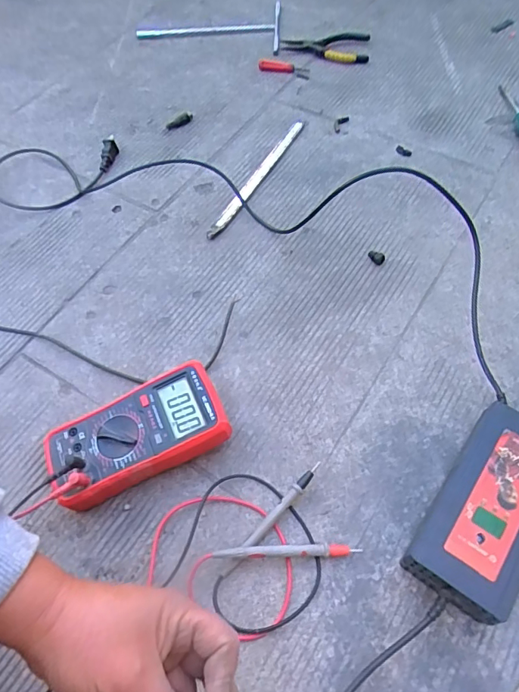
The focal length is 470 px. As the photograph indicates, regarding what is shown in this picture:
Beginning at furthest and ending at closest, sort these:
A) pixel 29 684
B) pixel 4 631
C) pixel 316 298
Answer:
pixel 316 298 → pixel 29 684 → pixel 4 631

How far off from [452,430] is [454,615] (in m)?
0.174

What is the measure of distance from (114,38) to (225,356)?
689mm

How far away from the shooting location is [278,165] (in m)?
0.729

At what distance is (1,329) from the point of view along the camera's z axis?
595 millimetres

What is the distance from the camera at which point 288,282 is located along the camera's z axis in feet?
2.026

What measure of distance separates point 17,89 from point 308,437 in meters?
0.775

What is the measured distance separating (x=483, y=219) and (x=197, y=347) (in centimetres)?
43.2

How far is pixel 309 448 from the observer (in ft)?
1.651

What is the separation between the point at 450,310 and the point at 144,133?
546mm

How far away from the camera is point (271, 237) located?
65.4 centimetres

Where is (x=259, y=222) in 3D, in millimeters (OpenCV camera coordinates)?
(1, -175, 668)

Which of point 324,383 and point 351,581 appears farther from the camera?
point 324,383

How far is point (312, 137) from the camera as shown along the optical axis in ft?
2.488

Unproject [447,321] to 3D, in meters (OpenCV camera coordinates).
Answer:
(0.228, -0.030, 0.574)

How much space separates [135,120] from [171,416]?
534mm

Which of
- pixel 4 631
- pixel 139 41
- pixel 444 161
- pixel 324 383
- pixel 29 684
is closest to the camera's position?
pixel 4 631

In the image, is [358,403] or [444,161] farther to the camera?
[444,161]

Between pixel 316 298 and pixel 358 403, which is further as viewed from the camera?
pixel 316 298

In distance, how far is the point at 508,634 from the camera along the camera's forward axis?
409 mm

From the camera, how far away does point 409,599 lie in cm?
42.6

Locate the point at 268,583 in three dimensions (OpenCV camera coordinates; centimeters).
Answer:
(0.8, 21.9, 43.8)

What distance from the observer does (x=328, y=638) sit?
41.3 centimetres
